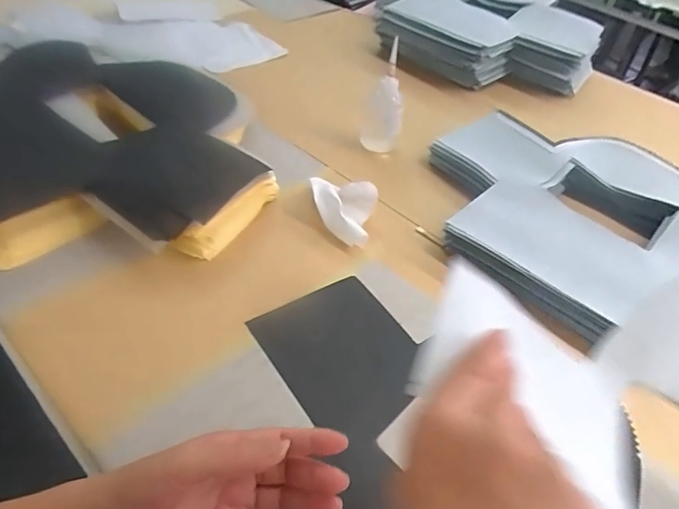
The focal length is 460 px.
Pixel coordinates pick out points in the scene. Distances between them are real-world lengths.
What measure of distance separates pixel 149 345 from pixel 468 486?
371 millimetres

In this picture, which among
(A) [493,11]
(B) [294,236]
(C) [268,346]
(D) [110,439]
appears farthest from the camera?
(A) [493,11]

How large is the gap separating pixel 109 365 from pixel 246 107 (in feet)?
1.45

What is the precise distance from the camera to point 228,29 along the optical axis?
0.99m

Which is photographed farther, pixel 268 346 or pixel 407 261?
pixel 407 261

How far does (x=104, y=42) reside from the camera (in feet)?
3.14

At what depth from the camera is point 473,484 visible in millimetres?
161

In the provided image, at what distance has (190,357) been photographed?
465 millimetres

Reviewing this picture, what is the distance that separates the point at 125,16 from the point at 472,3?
76.3 cm

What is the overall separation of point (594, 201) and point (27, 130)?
826 millimetres

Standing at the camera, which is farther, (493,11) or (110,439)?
(493,11)

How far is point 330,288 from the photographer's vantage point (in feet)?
1.81

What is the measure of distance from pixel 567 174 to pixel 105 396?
0.69 meters

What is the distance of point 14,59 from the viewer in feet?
2.48

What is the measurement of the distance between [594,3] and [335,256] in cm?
255.4

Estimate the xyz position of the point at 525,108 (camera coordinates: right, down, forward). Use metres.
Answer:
(0.397, -0.312, 0.980)

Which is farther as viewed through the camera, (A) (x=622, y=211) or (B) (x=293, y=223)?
(A) (x=622, y=211)

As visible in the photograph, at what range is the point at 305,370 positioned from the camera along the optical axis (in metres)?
0.51

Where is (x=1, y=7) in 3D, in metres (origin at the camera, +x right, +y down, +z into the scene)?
(-0.698, -0.510, 0.984)

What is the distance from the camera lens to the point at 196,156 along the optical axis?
24.29 inches

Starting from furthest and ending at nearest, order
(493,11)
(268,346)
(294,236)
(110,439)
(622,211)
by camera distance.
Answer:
1. (493,11)
2. (622,211)
3. (294,236)
4. (268,346)
5. (110,439)

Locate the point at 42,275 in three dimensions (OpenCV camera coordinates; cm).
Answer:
(-32.4, 2.3, 51.7)

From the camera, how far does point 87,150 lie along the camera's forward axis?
0.63 meters
